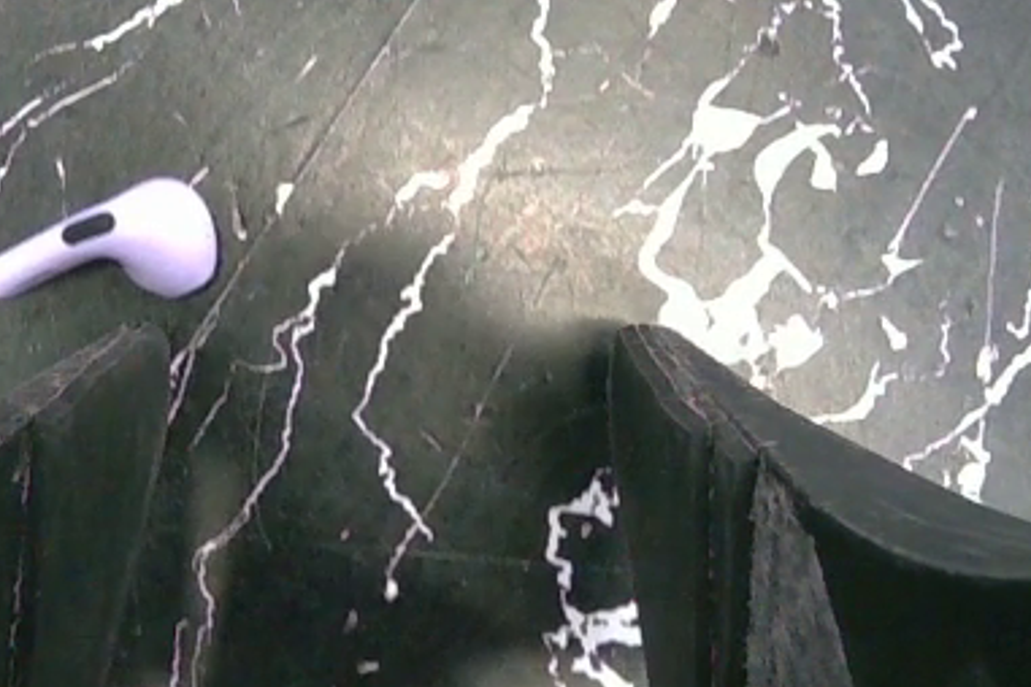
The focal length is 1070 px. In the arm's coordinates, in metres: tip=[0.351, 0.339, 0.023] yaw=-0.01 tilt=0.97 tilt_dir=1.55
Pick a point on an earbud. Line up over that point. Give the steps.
Earbud: pixel (152, 228)
Where the gripper would land: (388, 342)
Gap right in the image ≈ -0.033 m
Gap up in the image ≈ 0.016 m
Image right, in the arm's axes = (cos(yaw), sin(yaw)) = (cos(-0.01), sin(-0.01)) = (1.000, -0.010)
Image up, in the arm's axes = (-sin(yaw), cos(yaw)) = (0.010, 1.000)
Move = gap right × image right + gap up × image up = -0.033 × (1.000, -0.010) + 0.016 × (0.010, 1.000) = (-0.033, 0.016) m
Goal = tip + move = (0.351, 0.339) + (-0.033, 0.016) = (0.318, 0.355) m
Distance to move = √((-0.033)² + 0.016²) = 0.037 m
Lined up already (within 0.02 m)? 0.037 ≥ 0.02, so no
